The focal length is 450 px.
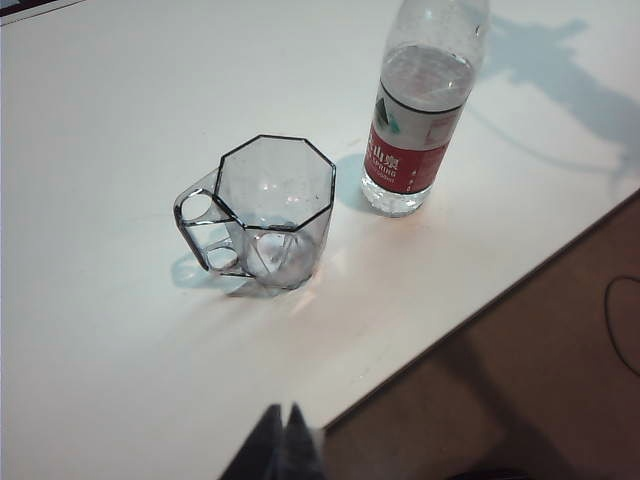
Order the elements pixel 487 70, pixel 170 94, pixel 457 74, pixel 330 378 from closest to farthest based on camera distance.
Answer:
pixel 457 74
pixel 330 378
pixel 170 94
pixel 487 70

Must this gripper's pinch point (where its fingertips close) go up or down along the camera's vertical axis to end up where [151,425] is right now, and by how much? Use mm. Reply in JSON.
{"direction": "down", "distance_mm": 89}

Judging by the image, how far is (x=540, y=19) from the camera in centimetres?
58.1

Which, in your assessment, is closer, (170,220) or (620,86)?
(170,220)

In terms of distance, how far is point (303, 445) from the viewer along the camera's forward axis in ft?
0.284

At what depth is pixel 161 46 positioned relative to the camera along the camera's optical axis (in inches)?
20.15

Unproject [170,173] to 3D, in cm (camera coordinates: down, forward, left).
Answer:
(-6.3, 42.3, 14.7)

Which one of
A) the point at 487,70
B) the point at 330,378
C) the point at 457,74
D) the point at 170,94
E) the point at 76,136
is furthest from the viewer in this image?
the point at 487,70

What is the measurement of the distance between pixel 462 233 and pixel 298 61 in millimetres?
270

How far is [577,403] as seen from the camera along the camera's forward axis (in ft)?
3.288

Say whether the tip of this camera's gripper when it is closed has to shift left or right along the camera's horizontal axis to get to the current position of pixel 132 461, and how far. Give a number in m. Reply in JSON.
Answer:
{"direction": "left", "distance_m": 0.121}

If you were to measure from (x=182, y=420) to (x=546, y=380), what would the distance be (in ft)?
3.076

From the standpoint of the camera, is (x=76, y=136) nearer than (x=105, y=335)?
No

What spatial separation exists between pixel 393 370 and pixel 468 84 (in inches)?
8.23

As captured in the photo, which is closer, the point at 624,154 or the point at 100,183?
the point at 100,183

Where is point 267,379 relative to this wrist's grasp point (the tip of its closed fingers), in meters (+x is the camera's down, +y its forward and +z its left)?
(0.064, 0.239, 0.036)

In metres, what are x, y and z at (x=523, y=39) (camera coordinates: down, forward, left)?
(-0.246, 0.556, -0.238)

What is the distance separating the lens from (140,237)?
1.272ft

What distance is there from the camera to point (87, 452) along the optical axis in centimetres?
30.3

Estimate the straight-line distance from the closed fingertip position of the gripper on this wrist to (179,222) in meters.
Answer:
0.224

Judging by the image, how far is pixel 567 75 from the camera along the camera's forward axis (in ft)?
1.731

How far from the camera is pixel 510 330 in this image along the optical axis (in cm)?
106.6

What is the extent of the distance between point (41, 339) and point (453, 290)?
322 millimetres

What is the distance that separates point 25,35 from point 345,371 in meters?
0.512

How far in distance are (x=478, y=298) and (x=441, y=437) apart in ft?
2.215

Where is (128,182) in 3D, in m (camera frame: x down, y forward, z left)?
(-0.054, 0.416, 0.183)

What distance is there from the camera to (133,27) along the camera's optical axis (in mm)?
527
